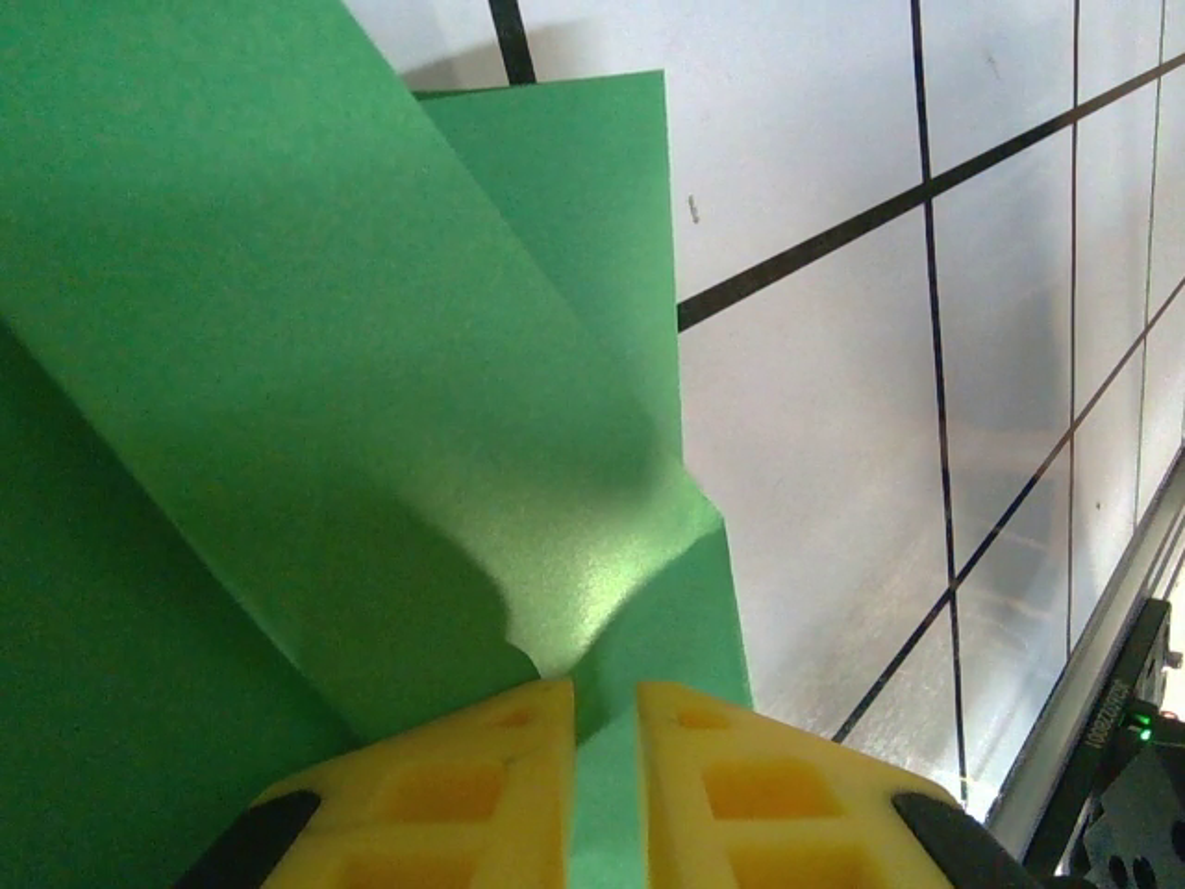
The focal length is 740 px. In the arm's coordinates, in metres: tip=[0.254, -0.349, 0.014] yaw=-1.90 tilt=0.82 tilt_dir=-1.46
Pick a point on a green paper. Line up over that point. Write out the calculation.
Green paper: at (278, 369)
Spot straight below the gripper: (600, 715)
Gap right in the image ≈ -0.039 m
Gap up in the image ≈ 0.045 m
Image right, in the arm's axes = (cos(yaw), sin(yaw)) = (cos(-1.90), sin(-1.90)) = (-0.323, -0.946)
Image up, in the arm's axes = (-sin(yaw), cos(yaw)) = (0.946, -0.323)
Move = gap right × image right + gap up × image up = -0.039 × (-0.323, -0.946) + 0.045 × (0.946, -0.323) = (0.055, 0.022) m
Target = tip + move = (0.254, -0.349) + (0.055, 0.022) = (0.309, -0.327) m
Distance to move = √(0.055² + 0.022²) = 0.059 m
Lined up before moving (within 0.02 m)? 0.059 ≥ 0.02, so no
